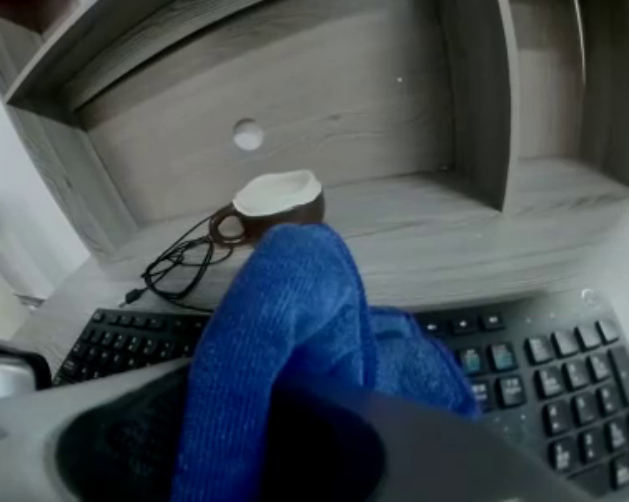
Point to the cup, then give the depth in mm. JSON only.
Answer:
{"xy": [278, 200], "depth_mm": 250}

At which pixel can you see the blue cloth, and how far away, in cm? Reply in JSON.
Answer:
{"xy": [283, 303], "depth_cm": 8.0}

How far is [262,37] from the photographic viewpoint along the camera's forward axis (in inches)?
10.60

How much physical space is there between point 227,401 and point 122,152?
496 millimetres

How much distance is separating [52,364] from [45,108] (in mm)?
427

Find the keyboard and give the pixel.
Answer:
(553, 384)

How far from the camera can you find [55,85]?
0.731 feet

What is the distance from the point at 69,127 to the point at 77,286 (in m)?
0.306

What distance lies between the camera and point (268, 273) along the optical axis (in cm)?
8.6

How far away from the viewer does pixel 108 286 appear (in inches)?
11.22

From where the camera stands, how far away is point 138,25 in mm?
215

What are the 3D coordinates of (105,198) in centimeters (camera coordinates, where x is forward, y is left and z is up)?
(36.9, 40.2, 10.4)

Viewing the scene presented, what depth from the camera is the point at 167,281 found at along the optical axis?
0.885 feet

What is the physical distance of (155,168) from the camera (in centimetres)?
38.0

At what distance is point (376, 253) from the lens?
0.852 ft

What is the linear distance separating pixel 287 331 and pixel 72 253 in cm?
97.0

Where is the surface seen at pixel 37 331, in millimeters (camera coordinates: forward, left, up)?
(215, 395, -134)

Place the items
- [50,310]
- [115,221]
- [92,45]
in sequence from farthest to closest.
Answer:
[115,221], [50,310], [92,45]

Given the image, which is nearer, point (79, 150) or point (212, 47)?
point (212, 47)

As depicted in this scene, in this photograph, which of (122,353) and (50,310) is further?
(50,310)
